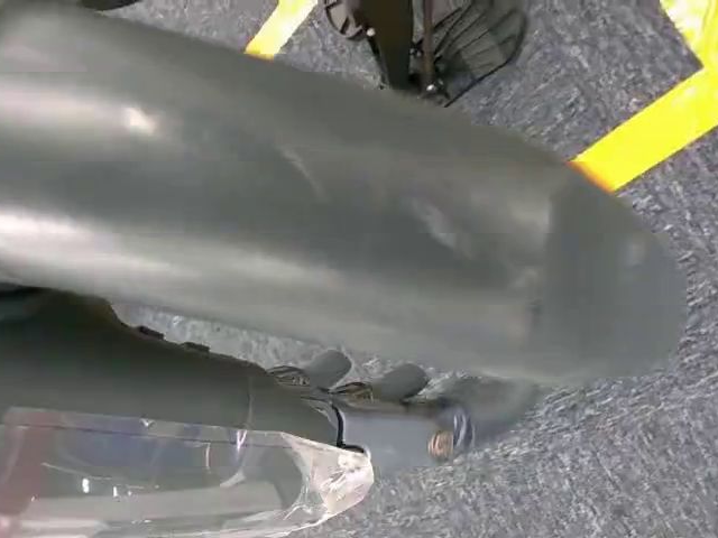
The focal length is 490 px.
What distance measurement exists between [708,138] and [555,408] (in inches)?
14.84

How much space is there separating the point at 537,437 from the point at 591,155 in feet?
1.257

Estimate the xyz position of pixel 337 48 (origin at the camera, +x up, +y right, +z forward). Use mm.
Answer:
(360, -35, 796)

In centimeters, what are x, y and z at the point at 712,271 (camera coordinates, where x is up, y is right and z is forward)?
(-0.3, 39.7, 51.6)

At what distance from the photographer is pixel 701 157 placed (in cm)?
51.1

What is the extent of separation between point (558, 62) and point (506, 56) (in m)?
0.066

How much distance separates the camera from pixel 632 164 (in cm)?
54.9

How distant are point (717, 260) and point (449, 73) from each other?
40.2cm

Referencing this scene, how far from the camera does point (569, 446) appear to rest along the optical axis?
2.067ft

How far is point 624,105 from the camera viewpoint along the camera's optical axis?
549mm

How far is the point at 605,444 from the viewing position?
1.980 ft

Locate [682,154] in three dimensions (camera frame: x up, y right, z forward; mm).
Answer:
(130, 365, 521)

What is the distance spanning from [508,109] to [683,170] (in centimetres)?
22.1

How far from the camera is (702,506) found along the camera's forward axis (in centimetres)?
54.5

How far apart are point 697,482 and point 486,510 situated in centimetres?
28.6

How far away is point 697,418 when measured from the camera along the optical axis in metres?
0.539

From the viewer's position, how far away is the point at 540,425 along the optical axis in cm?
65.1

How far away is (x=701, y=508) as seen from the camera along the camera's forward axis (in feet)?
1.789
